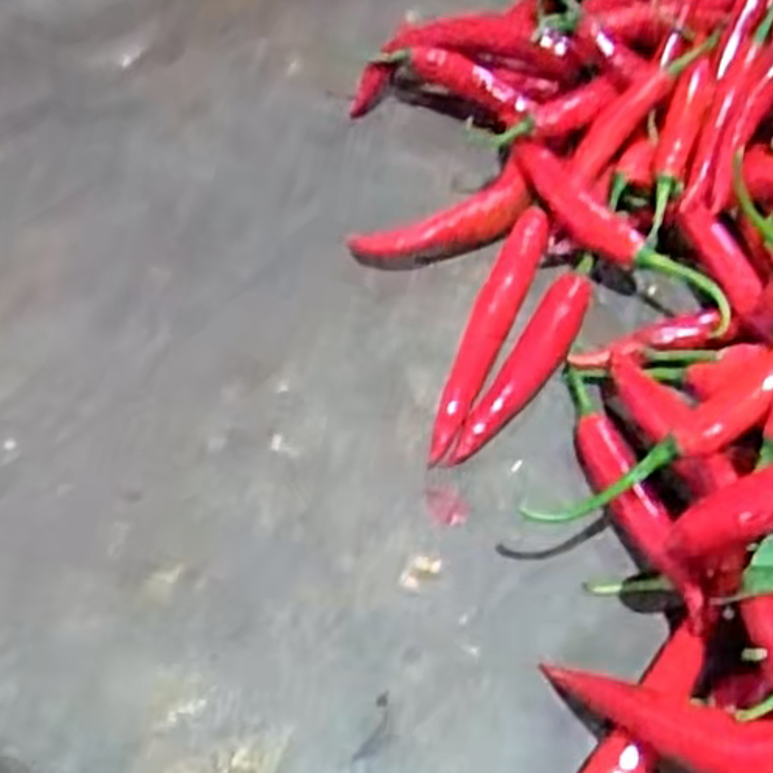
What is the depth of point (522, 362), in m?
0.456
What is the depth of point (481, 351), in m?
0.464
